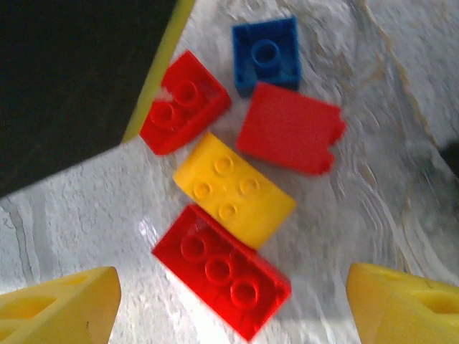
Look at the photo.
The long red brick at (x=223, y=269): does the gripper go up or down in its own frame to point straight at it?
Down.
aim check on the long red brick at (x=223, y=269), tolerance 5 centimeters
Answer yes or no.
Yes
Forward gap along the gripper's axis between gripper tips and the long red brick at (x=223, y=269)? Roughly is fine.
Approx. 3 centimeters.
